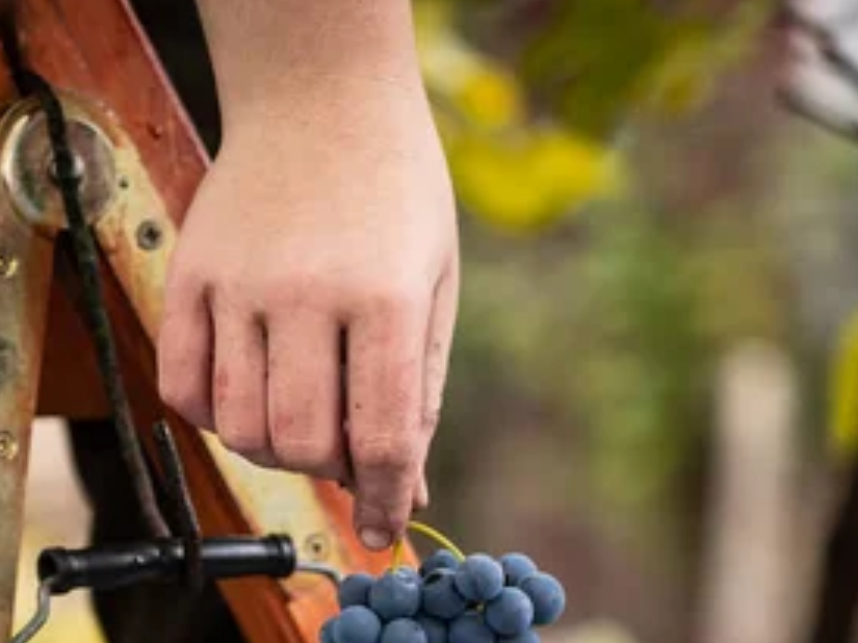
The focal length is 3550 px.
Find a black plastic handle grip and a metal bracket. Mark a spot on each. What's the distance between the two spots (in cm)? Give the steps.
Black plastic handle grip: pixel (166, 563), depth: about 115.2 cm
Metal bracket: pixel (4, 373), depth: about 114.8 cm
Difference across the image: about 8.0 cm
Depth difference = 115.2 - 114.8 = 0.4 cm
Distance = sqrt(difference across the image^2 + depth difference^2) = sqrt(8.0^2 + 0.4^2) = 8.0 cm
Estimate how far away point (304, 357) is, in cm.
105.1
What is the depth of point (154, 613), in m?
1.416
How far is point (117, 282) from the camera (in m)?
1.182
